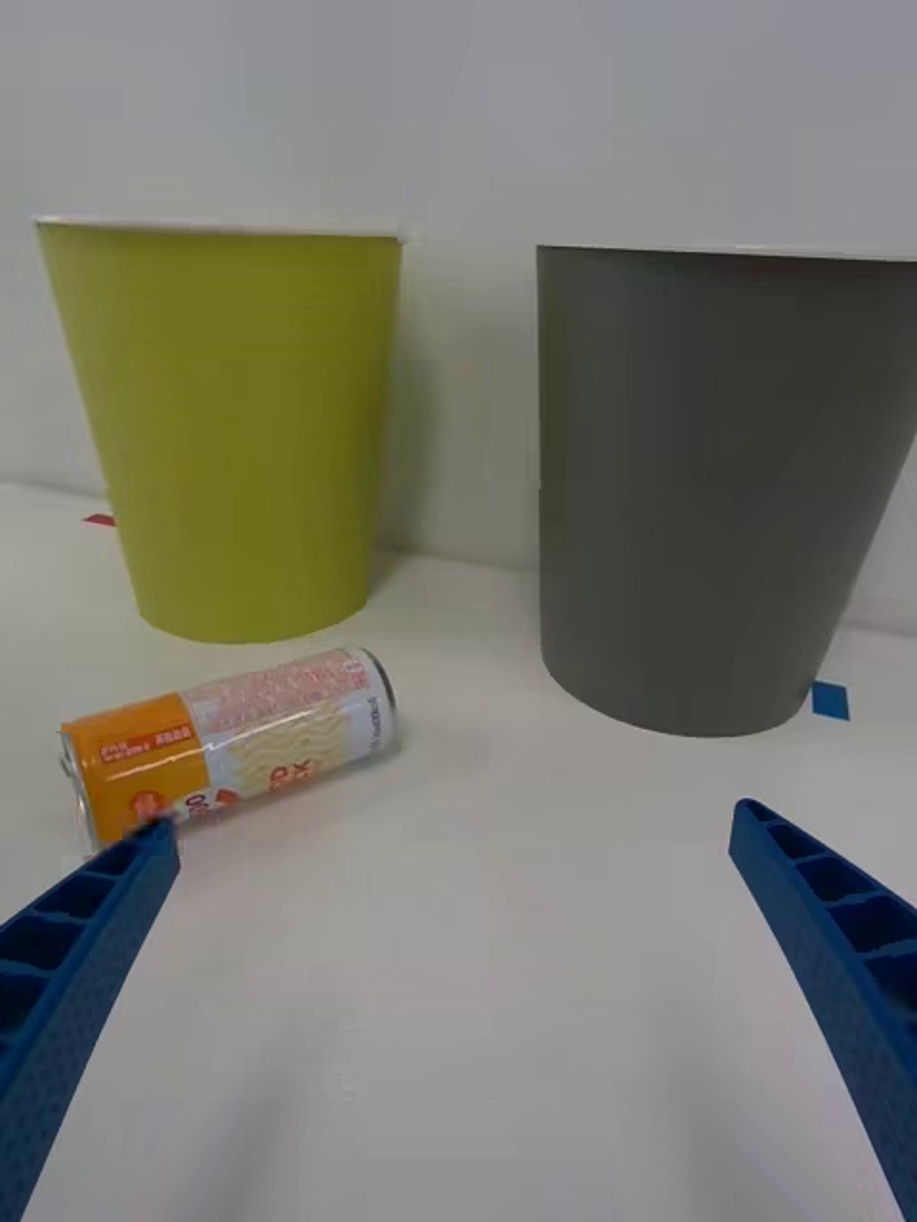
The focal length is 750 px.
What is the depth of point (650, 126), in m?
0.43
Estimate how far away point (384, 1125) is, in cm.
21.2
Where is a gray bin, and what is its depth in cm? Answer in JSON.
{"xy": [711, 482], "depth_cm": 32.0}
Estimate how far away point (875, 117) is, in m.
0.39
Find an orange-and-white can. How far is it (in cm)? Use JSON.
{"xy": [195, 753], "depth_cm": 29.3}
